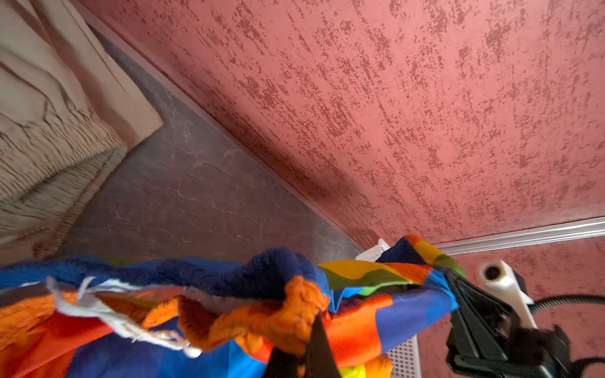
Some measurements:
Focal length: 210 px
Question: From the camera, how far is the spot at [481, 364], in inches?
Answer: It's 8.7 in away.

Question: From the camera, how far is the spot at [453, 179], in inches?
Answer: It's 19.4 in away.

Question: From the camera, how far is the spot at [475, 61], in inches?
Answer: It's 11.9 in away.

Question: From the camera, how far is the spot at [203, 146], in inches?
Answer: It's 15.2 in away.

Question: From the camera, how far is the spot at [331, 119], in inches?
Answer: It's 16.1 in away.

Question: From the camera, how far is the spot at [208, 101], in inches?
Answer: It's 16.4 in away.

